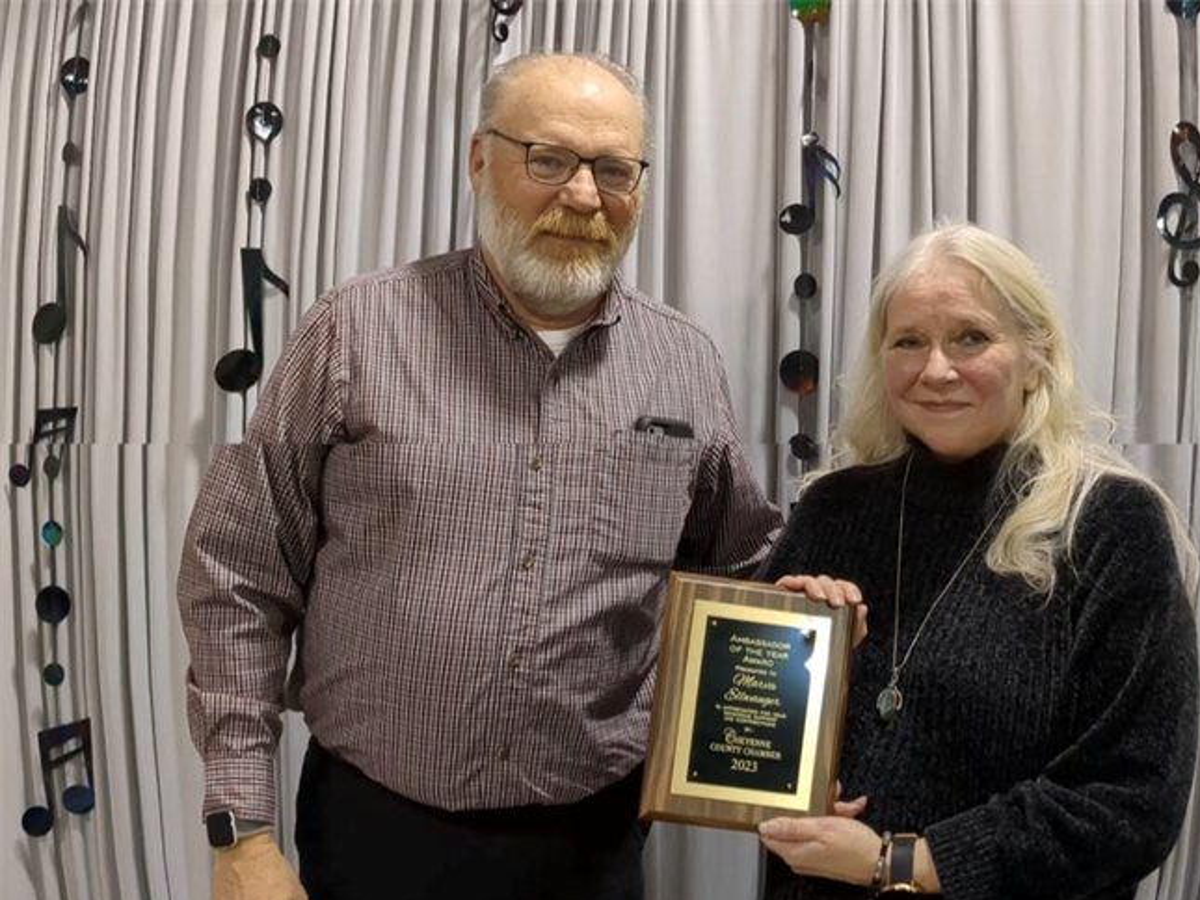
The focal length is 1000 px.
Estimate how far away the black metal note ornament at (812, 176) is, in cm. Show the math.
Edge pixels: (817, 134), (787, 234)
Physical size ~ 16.4 cm
Apparent size = sqrt((817 - 787)**2 + (234 - 134)**2) = 104 px
Distance = focal length * physical size / apparent size = 1000 * 16.4 / 104 = 157.7 cm
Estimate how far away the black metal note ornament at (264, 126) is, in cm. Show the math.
Edge pixels: (266, 100), (266, 146)
Physical size ~ 7.6 cm
Apparent size = 146 - 100 = 46 px
Distance = focal length * physical size / apparent size = 1000 * 7.6 / 46 = 165.2 cm
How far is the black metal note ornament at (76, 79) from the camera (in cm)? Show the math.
Edge pixels: (74, 55), (74, 97)
Physical size ~ 7.1 cm
Apparent size = 97 - 55 = 42 px
Distance = focal length * physical size / apparent size = 1000 * 7.1 / 42 = 169.0 cm
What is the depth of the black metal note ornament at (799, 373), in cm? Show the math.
Edge pixels: (798, 349), (798, 393)
Physical size ~ 7.0 cm
Apparent size = 393 - 349 = 44 px
Distance = focal length * physical size / apparent size = 1000 * 7.0 / 44 = 159.1 cm
